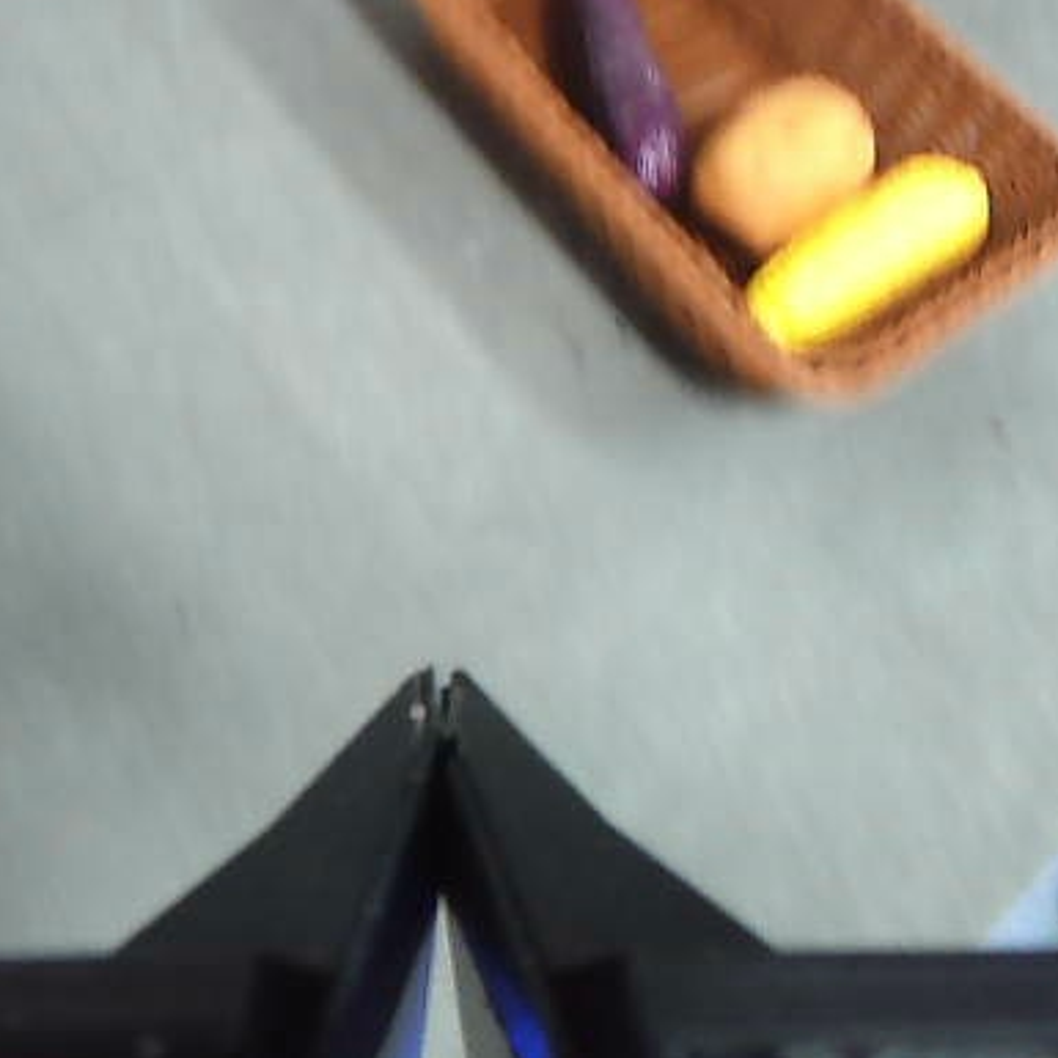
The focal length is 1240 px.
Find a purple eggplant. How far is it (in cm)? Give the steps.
Pixel: (627, 100)
Edge pixels: (575, 73), (649, 43)
Apparent size = sqrt((649 - 575)^2 + (73 - 43)^2) = 80 px
Actual size: about 3.4 cm
Depth = focal length * actual size / apparent size = 1240 * 3.4 / 80 = 52.7 cm
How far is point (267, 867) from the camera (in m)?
0.089
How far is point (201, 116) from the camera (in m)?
0.545
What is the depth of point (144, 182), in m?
0.522
